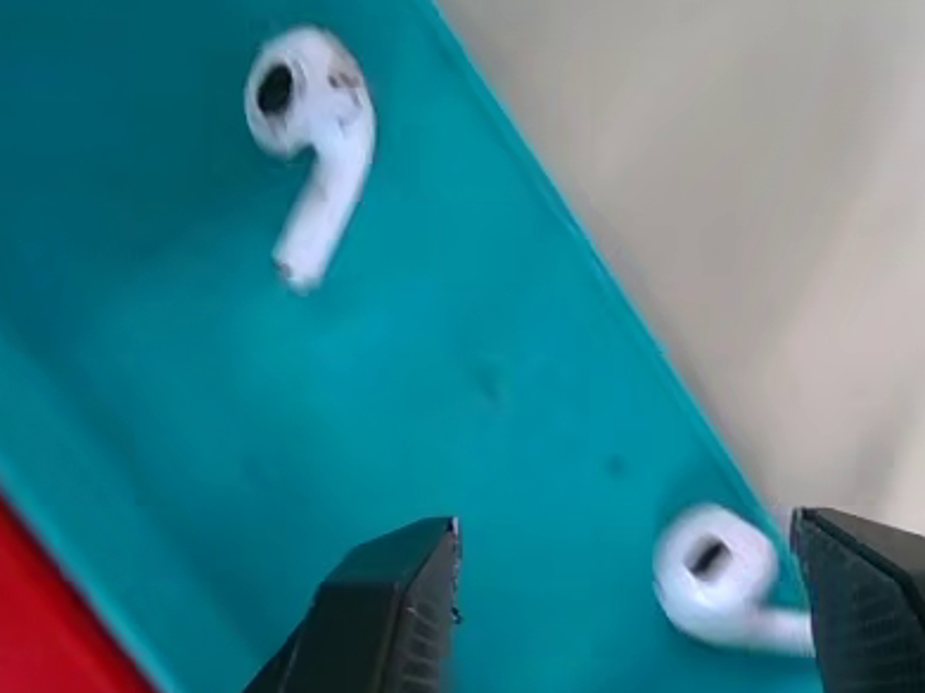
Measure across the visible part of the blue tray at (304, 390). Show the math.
Physical size ≈ 9.0 cm
Endpoints: (71, 574), (554, 194)
Size in pixels = √((554 − 71)² + (574 − 194)²) = 615 px
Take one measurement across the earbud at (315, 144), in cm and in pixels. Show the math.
Physical size ≈ 3.1 cm
Endpoints: (292, 28), (336, 245)
Size in pixels = √((336 − 292)² + (245 − 28)²) = 221 px
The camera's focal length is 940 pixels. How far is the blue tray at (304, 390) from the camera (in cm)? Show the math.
Distance = focal length × physical size ÷ size in pixels = 940 × 9.0 ÷ 615 = 13.8 cm
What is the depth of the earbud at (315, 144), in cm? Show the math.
Distance = focal length × physical size ÷ size in pixels = 940 × 3.1 ÷ 221 = 13.2 cm
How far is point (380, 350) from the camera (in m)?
0.15
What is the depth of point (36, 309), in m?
0.13
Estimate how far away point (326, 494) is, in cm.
14.6
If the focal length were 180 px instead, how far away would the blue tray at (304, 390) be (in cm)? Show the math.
Distance = focal length × physical size ÷ size in pixels = 180 × 9.0 ÷ 615 = 2.6 cm
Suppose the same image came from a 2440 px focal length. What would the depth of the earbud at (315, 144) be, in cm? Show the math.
Distance = focal length × physical size ÷ size in pixels = 2440 × 3.1 ÷ 221 = 34.2 cm
